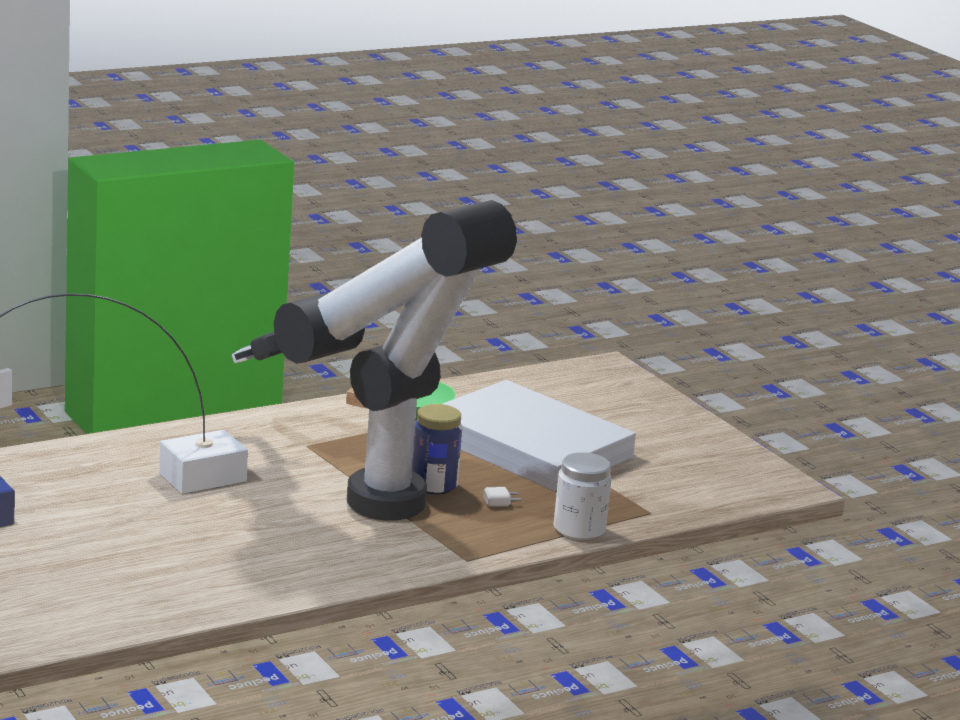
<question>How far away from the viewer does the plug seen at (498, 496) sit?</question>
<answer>Close to 3.3 metres.</answer>
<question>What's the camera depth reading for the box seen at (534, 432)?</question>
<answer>Depth: 3.4 metres.</answer>
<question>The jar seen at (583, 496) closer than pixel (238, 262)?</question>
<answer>Yep</answer>
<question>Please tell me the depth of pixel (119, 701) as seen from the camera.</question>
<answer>4.2 metres or so.</answer>
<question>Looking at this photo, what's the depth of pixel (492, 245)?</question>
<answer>The camera is 3.0 metres from pixel (492, 245).</answer>
